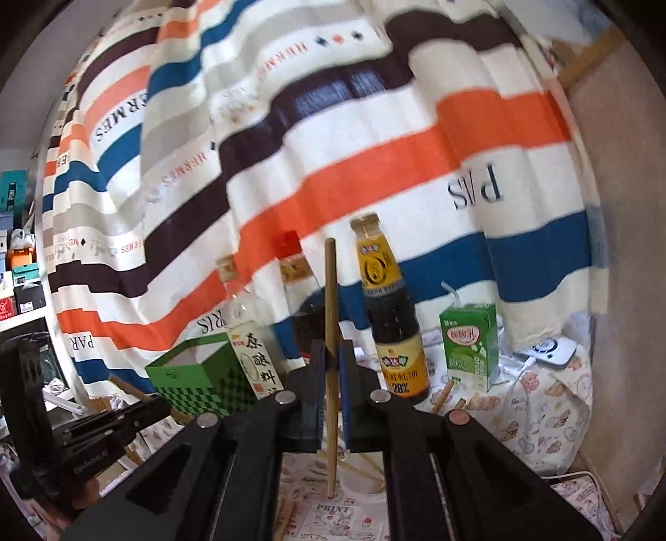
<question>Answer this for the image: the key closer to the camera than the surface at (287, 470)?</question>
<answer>No key in view, so I can't say.</answer>
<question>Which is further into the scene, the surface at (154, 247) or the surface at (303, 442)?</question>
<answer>the surface at (154, 247)</answer>
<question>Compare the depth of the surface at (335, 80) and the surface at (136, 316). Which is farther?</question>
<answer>the surface at (136, 316)</answer>
